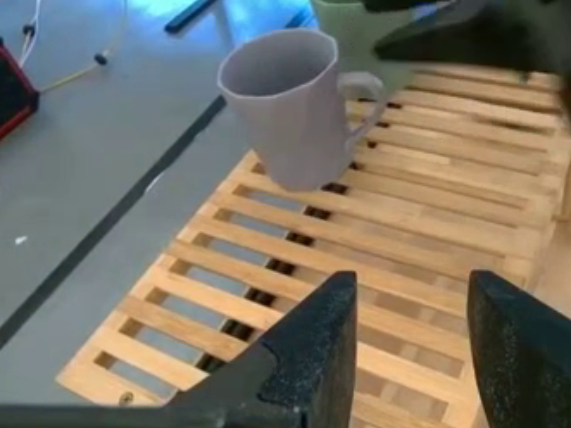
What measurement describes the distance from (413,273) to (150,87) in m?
2.403

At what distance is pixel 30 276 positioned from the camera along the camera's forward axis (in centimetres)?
193.7

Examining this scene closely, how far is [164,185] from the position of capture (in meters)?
2.092

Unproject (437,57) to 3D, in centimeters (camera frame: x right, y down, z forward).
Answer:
(7.9, -8.1, 27.9)

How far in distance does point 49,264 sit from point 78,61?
137.4 centimetres

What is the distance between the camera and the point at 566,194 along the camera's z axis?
1.800ft

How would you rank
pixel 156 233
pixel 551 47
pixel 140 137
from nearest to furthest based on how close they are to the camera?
1. pixel 551 47
2. pixel 156 233
3. pixel 140 137

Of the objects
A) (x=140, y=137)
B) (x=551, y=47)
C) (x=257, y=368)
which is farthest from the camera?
(x=140, y=137)

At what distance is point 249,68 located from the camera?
429 mm

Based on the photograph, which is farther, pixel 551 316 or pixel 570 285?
pixel 570 285

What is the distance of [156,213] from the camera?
199.8cm

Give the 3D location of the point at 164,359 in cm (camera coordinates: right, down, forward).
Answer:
(-7.6, 9.3, 37.3)

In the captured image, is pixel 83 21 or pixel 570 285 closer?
pixel 570 285

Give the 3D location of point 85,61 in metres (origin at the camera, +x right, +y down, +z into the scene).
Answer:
(-0.989, -0.768, 2.912)

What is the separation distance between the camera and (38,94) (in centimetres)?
278.0

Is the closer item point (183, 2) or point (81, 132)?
point (81, 132)

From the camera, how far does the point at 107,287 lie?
1.816 meters

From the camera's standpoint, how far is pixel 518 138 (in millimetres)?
426

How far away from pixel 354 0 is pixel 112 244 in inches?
62.98

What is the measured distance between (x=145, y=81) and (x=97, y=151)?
1.583 ft

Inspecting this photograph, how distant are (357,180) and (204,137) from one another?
1865 mm

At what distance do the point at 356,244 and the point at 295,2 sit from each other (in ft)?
8.856

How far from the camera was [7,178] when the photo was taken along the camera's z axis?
2353mm
